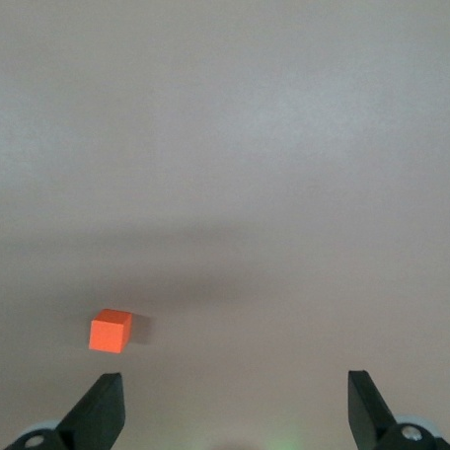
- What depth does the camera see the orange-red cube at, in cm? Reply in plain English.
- The orange-red cube has a depth from the camera of 59.8 cm.
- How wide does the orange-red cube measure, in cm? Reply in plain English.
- The breadth of the orange-red cube is about 5.9 cm.
